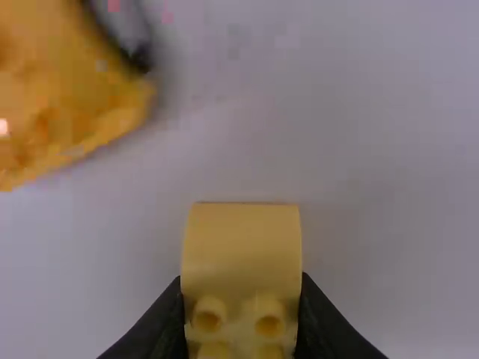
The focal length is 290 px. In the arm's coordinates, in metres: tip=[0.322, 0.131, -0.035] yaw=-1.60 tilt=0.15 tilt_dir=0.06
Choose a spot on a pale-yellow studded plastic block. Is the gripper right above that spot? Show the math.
Pale-yellow studded plastic block: at (241, 239)
Spot straight below the gripper: (242, 290)
Gap right in the image ≈ 0.000 m
Gap up in the image ≈ 0.024 m
Image right, in the arm's axes = (cos(yaw), sin(yaw)) = (cos(-1.60), sin(-1.60)) = (-0.029, -1.000)
Image up, in the arm's axes = (-sin(yaw), cos(yaw)) = (1.000, -0.029)
Move = gap right * image right + gap up * image up = 0.000 * (-0.029, -1.000) + 0.024 * (1.000, -0.029) = (0.024, -0.001) m
Target = tip + move = (0.322, 0.131) + (0.024, -0.001) = (0.346, 0.130) m
Distance to move = sqrt(0.024^2 + (-0.001)^2) = 0.024 m
Lined up (within 0.02 m)? 0.024 >= 0.02, so no
